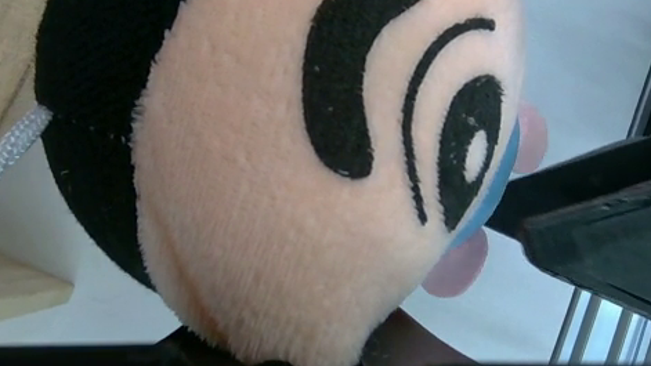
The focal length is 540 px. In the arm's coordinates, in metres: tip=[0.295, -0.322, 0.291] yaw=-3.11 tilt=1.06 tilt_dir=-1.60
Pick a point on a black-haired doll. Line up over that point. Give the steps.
Black-haired doll: pixel (310, 129)
Going straight down, the gripper lands at: (306, 253)
Error right in the image ~ -0.008 m
Error up in the image ~ 0.011 m
Image right, in the arm's axes = (cos(yaw), sin(yaw)) = (cos(-3.11), sin(-3.11)) = (-1.000, -0.032)
Image up, in the arm's axes = (-sin(yaw), cos(yaw)) = (0.032, -1.000)
Move = error right * image right + error up * image up = -0.008 * (-1.000, -0.032) + 0.011 * (0.032, -1.000) = (0.008, -0.011) m
Goal = tip + move = (0.295, -0.322) + (0.008, -0.011) = (0.303, -0.333) m
Distance to move = sqrt(0.008**2 + (-0.011)**2) = 0.014 m
Lined up to begin with (within 0.02 m)? 0.014 < 0.02, so yes
